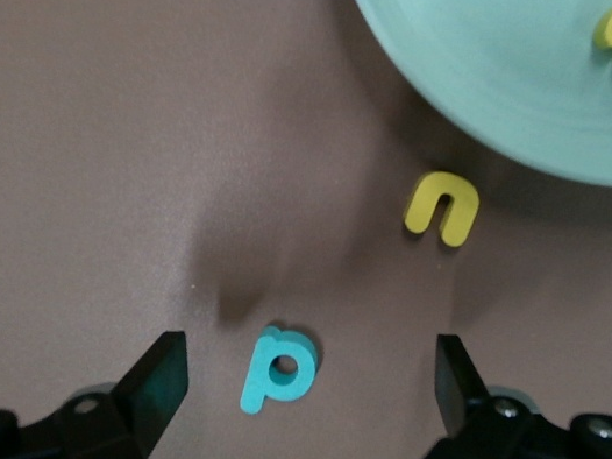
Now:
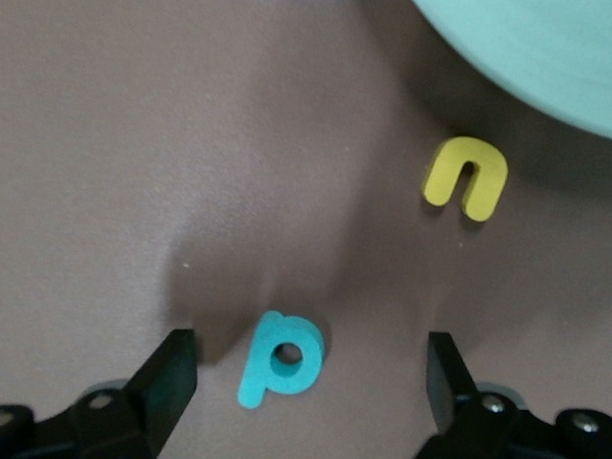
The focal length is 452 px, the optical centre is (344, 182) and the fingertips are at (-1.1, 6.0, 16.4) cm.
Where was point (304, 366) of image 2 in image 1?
[300, 376]
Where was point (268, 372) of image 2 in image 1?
[267, 381]
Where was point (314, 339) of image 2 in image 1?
[308, 352]
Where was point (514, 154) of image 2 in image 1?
[485, 186]
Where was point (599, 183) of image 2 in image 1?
[561, 211]
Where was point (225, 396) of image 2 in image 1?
[228, 403]
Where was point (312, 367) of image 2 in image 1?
[306, 376]
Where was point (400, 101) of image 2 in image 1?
[383, 138]
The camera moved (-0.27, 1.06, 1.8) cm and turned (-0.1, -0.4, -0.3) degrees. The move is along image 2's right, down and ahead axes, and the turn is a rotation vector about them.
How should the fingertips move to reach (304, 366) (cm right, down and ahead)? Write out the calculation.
Same point in image 1: (300, 376)
Lens distortion: small
Without the rotation = (300, 376) rotated by (0.1, 0.4, 0.3) degrees = (302, 375)
Shift in y = 375 - 366 = 9 px, too small to triangulate
Depth ≈ 15.0 cm
Right of the camera = (x - centre x) × depth / focal length = (304 - 344) × 15.0 / 452 = -1.3 cm
Down from the camera = (y - centre y) × depth / focal length = (366 - 182) × 15.0 / 452 = 6.1 cm
From the fingertips = (right, down, depth) - fingertips = (-1.3, 6.1, 15.0) - (-1.1, 6.0, 16.4) = (-0.2, 0.1, -1.4) cm
Between the fingers? yes
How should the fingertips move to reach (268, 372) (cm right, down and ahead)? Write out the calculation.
Same point in image 1: (267, 381)
Lens distortion: small
Without the rotation = (267, 381) rotated by (0.1, 0.4, 0.3) degrees = (269, 379)
Shift in y = 379 - 372 = 7 px, too small to triangulate
Depth ≈ 15.0 cm
Right of the camera = (x - centre x) × depth / focal length = (268 - 344) × 15.0 / 452 = -2.5 cm
Down from the camera = (y - centre y) × depth / focal length = (372 - 182) × 15.0 / 452 = 6.3 cm
From the fingertips = (right, down, depth) - fingertips = (-2.5, 6.3, 15.0) - (-1.1, 6.0, 16.4) = (-1.4, 0.3, -1.4) cm
Between the fingers? yes
